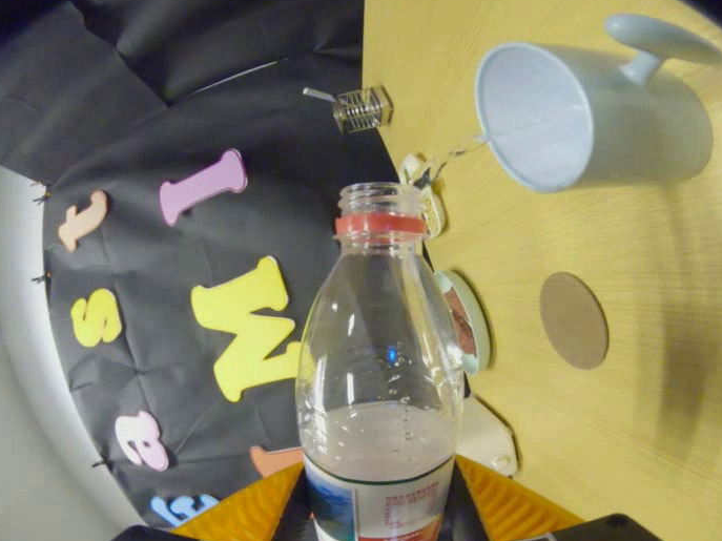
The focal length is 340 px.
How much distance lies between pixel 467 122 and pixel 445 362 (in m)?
0.346

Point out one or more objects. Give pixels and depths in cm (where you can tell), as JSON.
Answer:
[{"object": "coaster", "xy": [574, 320], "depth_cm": 25.7}, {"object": "bottle", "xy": [379, 396], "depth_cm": 9.5}, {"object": "cup", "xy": [594, 119]}]

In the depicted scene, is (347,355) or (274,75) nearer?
(347,355)

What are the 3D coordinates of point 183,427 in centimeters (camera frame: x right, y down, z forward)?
(-54.7, 51.2, 83.4)

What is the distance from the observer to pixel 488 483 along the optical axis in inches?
3.72

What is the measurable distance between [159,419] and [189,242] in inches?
24.85

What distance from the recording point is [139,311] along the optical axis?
2.917 ft

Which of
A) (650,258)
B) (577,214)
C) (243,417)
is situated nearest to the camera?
(650,258)

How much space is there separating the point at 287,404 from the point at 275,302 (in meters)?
0.306

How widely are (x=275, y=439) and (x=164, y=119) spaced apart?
1250 millimetres

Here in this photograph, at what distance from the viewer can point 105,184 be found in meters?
0.958

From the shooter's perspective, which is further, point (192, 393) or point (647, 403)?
point (192, 393)

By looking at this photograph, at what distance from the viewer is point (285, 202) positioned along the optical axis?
2.851 feet

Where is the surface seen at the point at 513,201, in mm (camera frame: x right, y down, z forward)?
(148, -84, 314)

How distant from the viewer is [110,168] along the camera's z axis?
0.963 m

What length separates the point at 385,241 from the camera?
111 mm

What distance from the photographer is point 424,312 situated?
0.106 meters

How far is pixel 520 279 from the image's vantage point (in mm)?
340
